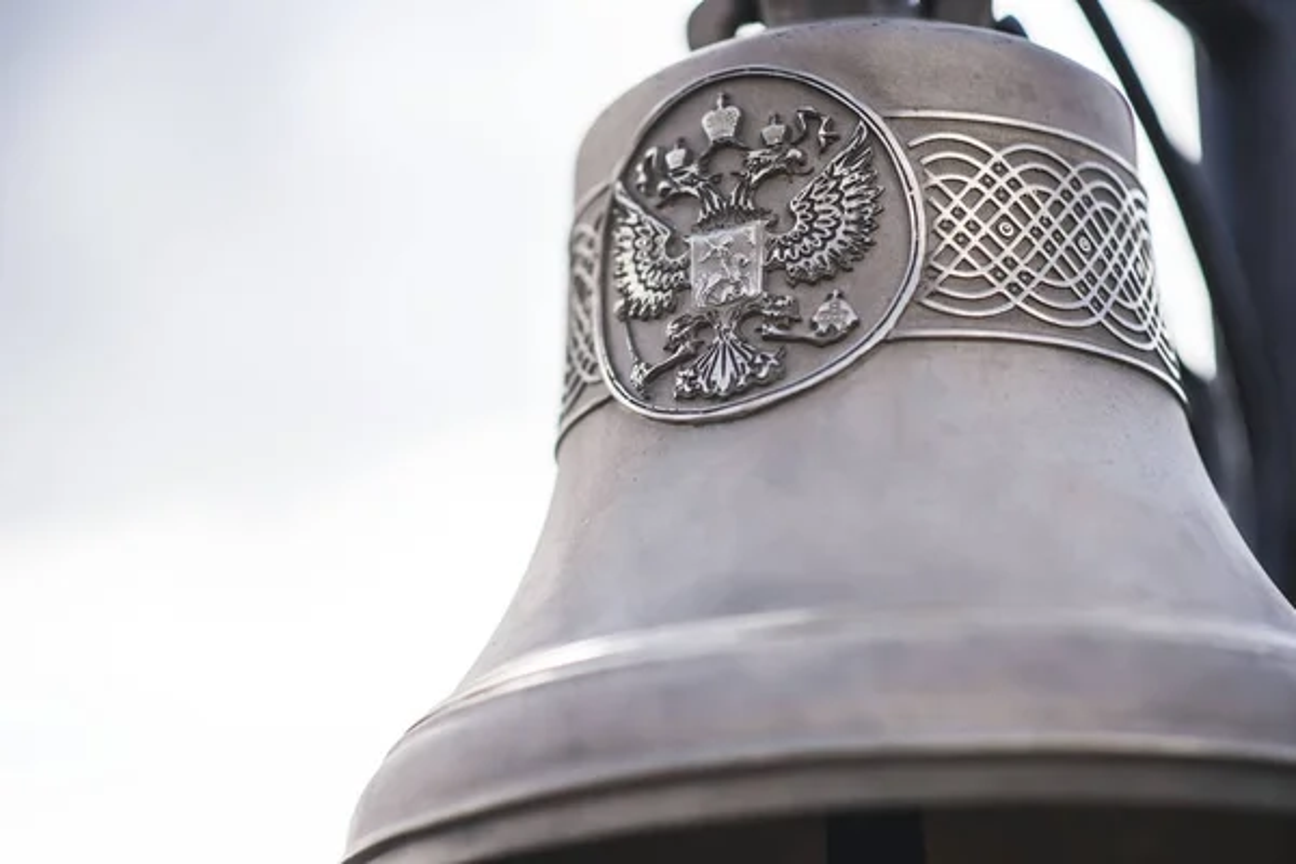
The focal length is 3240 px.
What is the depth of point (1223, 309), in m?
1.360
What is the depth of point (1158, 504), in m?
1.125
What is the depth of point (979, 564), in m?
1.055
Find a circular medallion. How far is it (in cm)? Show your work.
Pixel: (750, 245)
Endpoints: (638, 409), (854, 102)
Apparent span = √((854 − 638)² + (409 − 102)²) = 375 px
True span ≈ 13.5 cm
Depth = focal length × true span ÷ apparent span = 3240 × 13.5 ÷ 375 = 116.6 cm
